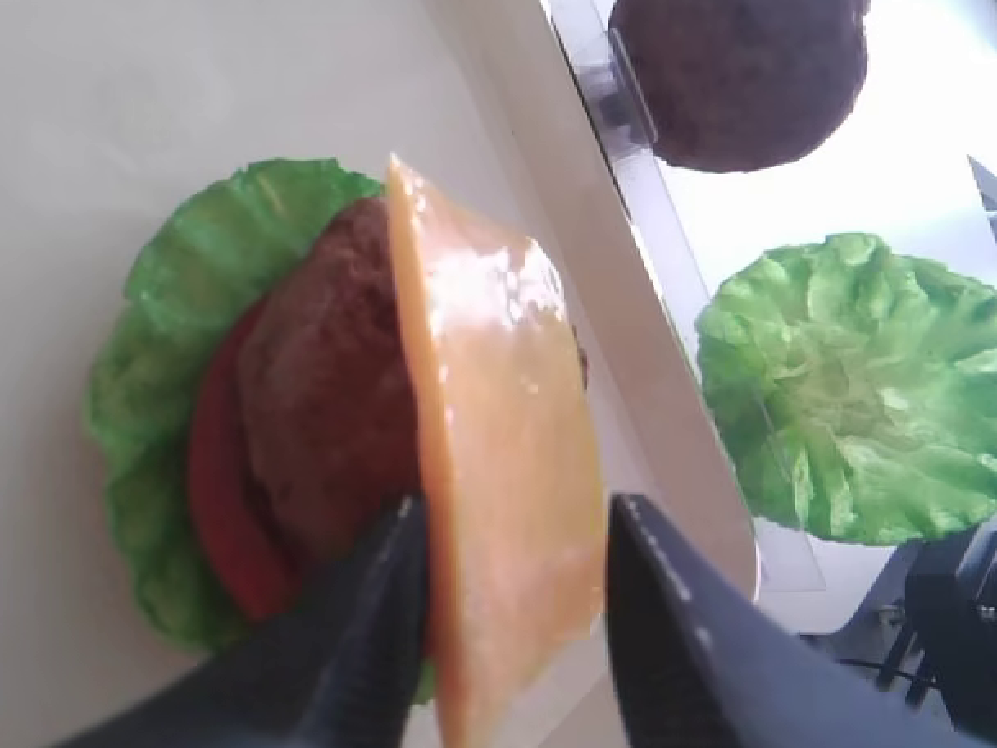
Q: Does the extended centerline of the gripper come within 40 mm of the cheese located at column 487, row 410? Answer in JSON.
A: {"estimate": true}
